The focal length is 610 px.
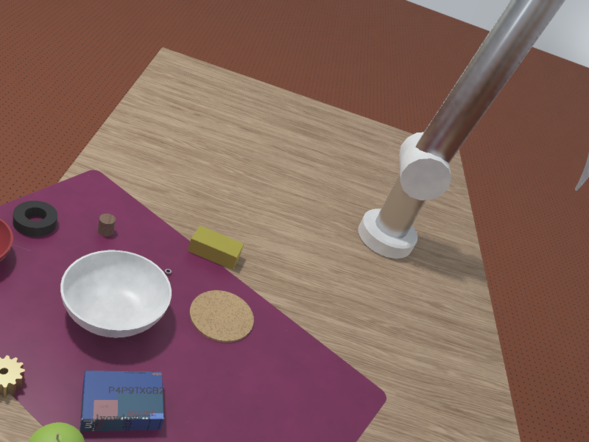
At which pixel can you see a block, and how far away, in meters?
(216,247), 1.002 meters

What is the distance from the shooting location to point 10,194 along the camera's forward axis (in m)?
1.888

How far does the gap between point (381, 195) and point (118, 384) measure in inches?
29.86

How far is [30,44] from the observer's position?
102.38 inches

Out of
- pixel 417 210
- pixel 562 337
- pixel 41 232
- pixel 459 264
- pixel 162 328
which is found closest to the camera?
pixel 162 328

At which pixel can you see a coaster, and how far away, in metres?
(221, 316), 0.928 metres

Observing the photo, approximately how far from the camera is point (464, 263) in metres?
1.241

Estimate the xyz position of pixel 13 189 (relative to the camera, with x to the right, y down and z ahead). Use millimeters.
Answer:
(-885, -99, 1909)

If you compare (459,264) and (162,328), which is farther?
(459,264)

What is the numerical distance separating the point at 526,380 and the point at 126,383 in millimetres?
1581

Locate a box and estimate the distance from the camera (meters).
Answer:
[121,401], 0.745 meters

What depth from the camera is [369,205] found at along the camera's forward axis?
4.251 feet

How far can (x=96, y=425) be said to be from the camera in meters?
0.726

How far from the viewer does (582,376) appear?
2.076 meters

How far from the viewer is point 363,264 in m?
1.136

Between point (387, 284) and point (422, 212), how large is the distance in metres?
0.287

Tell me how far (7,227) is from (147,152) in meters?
0.362

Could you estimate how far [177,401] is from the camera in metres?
0.798

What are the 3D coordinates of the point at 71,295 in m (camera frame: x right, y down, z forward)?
(-0.313, 0.104, 0.850)

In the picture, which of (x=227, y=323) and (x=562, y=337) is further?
(x=562, y=337)
